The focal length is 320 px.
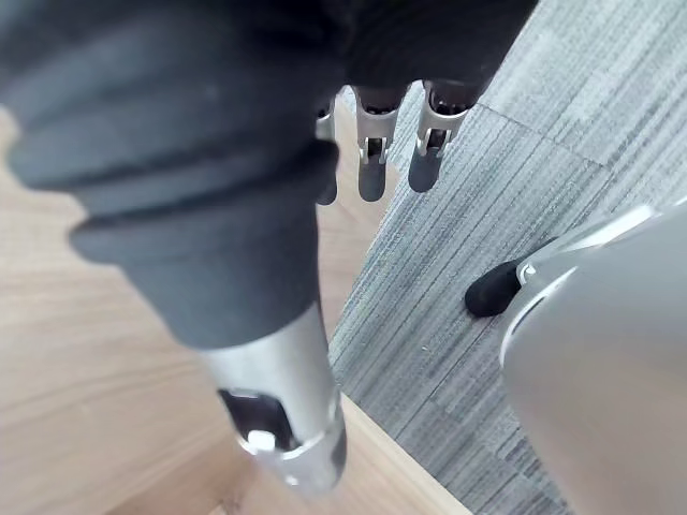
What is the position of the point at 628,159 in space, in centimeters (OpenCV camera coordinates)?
(46.3, -17.4, 50.5)

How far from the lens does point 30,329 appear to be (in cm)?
19.4

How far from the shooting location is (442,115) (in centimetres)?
12.2

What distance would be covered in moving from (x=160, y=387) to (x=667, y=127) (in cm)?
77.2

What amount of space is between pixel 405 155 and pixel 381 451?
56.5 centimetres

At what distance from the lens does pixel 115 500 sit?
33.1 cm

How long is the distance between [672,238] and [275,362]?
171 millimetres

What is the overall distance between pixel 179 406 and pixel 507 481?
0.565m

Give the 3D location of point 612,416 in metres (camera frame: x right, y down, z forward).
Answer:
(0.097, 0.051, 0.112)

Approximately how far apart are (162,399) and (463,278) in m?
0.507

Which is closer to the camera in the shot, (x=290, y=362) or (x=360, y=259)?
(x=290, y=362)

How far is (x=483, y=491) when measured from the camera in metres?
0.584

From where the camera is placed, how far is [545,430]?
0.143 m

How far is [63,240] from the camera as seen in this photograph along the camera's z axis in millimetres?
189

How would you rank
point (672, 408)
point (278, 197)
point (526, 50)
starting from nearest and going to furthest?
point (278, 197), point (672, 408), point (526, 50)

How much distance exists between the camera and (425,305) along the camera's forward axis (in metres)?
0.629

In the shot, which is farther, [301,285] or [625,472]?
[625,472]

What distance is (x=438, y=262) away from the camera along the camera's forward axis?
61.9cm

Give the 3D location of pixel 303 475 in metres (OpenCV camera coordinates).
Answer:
(-0.007, 0.047, 0.074)

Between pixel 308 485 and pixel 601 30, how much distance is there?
0.763 m

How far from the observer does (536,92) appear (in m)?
0.554

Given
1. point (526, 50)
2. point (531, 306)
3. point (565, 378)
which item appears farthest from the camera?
point (526, 50)

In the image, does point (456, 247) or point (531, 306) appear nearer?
point (531, 306)
